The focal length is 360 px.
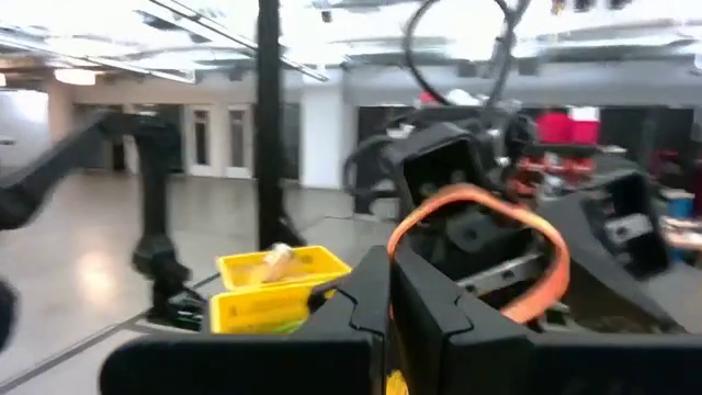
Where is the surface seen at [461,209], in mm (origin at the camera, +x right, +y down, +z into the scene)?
(60, 5, 194)

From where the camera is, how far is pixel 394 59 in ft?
15.443

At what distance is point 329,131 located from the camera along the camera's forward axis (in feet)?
16.826

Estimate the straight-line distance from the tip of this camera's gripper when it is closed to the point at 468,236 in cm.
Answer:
9.3

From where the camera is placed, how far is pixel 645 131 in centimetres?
383.0

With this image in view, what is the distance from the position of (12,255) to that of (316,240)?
9.268 feet

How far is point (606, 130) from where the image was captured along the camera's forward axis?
3.965 metres

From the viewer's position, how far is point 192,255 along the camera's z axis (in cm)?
315.7

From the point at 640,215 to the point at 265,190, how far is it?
1.652 ft

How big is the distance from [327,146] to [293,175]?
693 mm

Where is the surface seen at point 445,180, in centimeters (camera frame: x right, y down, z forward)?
(5.2, -1.1, 19.6)

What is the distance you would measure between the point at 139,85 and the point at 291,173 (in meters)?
2.537

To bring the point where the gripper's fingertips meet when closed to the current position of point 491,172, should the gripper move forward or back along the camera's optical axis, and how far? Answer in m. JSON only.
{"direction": "forward", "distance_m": 0.089}

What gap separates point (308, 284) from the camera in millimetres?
406

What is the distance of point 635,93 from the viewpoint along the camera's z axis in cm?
399.4

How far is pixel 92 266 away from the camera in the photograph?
3.059 metres

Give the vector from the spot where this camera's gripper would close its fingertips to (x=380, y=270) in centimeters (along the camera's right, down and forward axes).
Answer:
(-0.4, -0.2, -2.5)

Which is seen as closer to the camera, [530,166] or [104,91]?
[530,166]

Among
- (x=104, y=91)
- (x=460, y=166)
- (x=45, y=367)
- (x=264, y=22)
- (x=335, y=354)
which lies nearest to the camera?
(x=335, y=354)

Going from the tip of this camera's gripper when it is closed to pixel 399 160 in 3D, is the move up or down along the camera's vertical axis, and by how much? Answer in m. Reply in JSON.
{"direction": "up", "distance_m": 0.040}

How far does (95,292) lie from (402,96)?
3993 mm

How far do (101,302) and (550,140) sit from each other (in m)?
3.087

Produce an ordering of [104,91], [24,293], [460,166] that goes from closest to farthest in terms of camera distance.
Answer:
1. [460,166]
2. [24,293]
3. [104,91]

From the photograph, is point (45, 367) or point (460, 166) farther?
point (45, 367)

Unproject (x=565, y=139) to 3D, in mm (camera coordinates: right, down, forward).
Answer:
(1148, -323, 1889)

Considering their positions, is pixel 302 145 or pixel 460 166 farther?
pixel 302 145

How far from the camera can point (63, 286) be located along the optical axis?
8.735 ft
